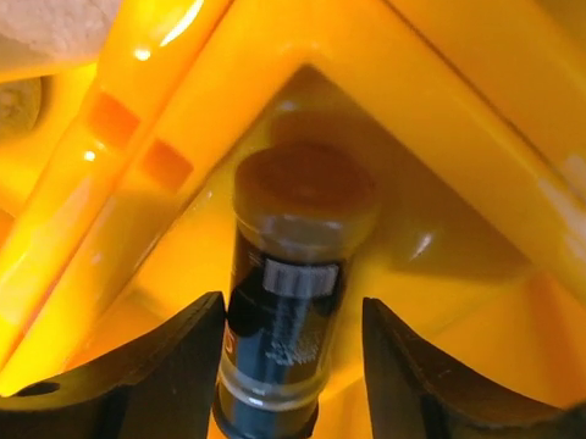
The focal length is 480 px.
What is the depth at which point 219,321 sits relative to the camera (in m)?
0.138

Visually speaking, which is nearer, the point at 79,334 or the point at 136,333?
the point at 79,334

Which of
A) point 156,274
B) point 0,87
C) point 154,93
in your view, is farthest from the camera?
point 156,274

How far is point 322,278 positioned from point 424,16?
0.251 ft

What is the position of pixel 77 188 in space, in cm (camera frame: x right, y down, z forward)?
(-3.3, -0.5, 7.5)

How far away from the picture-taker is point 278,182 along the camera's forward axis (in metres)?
0.115

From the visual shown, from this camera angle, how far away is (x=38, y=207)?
8.0cm

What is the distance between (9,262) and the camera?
0.088 m

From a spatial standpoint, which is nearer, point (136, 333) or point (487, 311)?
point (487, 311)

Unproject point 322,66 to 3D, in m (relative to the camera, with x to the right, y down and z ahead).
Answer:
(0.004, -0.018, 0.058)

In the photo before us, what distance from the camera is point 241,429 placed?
0.485 ft

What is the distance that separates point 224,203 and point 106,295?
0.262 ft

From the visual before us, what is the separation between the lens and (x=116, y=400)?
0.230 feet

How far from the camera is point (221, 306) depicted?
14.7 cm

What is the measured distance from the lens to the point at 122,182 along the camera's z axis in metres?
0.072

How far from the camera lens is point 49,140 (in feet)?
0.538

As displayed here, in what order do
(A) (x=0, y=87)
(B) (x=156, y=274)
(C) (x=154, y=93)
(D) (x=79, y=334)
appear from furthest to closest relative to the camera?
(B) (x=156, y=274)
(A) (x=0, y=87)
(D) (x=79, y=334)
(C) (x=154, y=93)

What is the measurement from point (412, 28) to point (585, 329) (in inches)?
4.05

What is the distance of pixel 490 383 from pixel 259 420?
84 mm

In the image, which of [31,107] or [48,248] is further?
[31,107]

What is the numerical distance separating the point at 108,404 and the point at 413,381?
0.049 metres

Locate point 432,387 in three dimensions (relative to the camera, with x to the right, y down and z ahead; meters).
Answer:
(0.023, 0.028, 0.077)

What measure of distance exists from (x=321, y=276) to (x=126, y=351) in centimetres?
4.8
